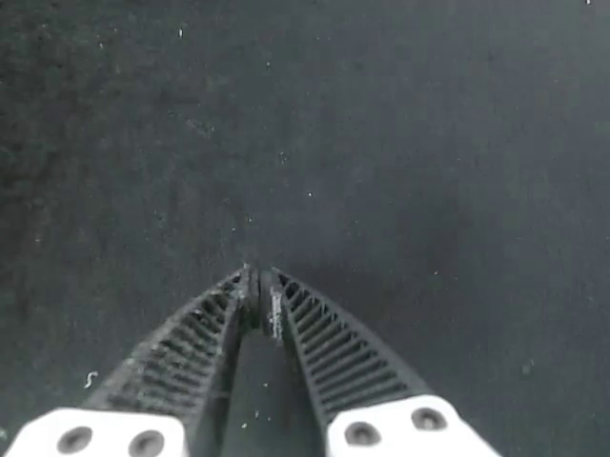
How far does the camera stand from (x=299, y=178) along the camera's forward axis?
7.36 inches

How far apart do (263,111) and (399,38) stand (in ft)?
0.297

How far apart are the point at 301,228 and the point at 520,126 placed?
5.43 inches

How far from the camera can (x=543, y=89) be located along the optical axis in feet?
0.801

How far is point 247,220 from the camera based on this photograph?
0.575ft

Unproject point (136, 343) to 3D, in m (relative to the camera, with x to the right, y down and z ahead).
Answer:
(-0.056, 0.042, 0.151)

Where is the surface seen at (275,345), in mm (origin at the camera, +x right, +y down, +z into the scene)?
(-9, 45, 160)

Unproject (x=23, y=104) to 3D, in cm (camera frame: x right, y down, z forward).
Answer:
(-10.6, -4.6, 16.7)

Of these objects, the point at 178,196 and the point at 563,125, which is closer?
the point at 178,196

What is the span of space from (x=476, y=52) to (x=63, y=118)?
208 millimetres

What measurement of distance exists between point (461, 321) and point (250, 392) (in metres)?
0.094

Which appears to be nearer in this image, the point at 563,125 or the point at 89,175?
the point at 89,175

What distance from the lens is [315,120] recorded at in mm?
198

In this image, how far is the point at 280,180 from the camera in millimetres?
184

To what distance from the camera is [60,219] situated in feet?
0.517

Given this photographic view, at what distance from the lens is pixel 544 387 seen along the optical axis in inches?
7.35

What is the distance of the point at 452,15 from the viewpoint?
0.243 meters

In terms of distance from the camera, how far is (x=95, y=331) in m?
0.149

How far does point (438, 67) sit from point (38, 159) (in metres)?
0.192

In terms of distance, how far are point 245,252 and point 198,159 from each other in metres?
0.044
